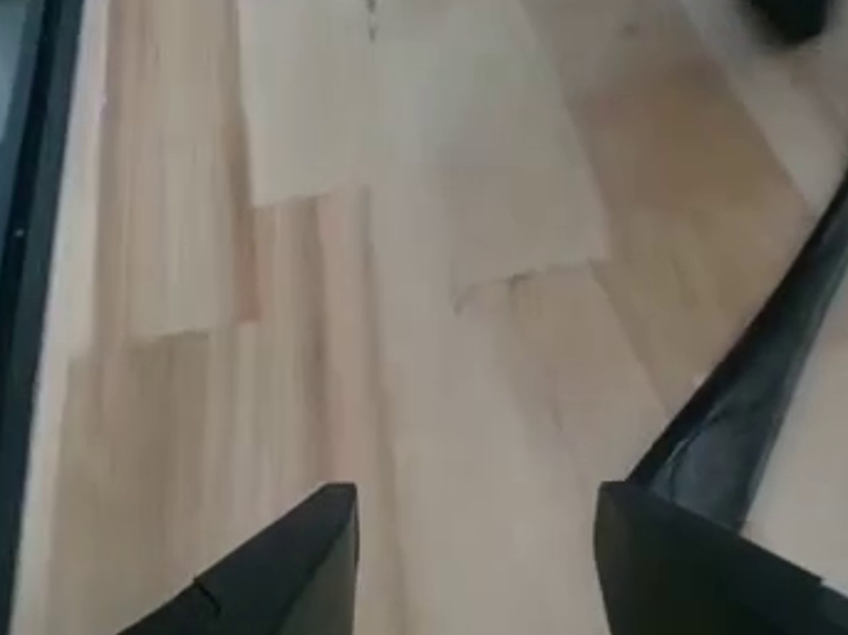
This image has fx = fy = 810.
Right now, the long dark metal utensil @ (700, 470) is 6 centimeters from the gripper tips.
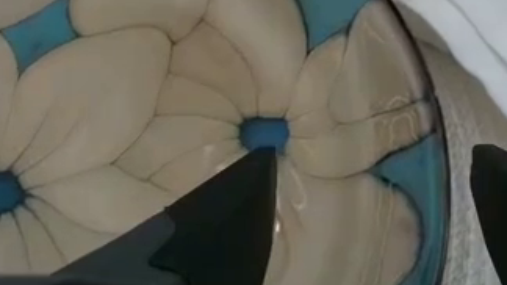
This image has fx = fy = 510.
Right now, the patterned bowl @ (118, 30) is 11 centimeters from the gripper tips.
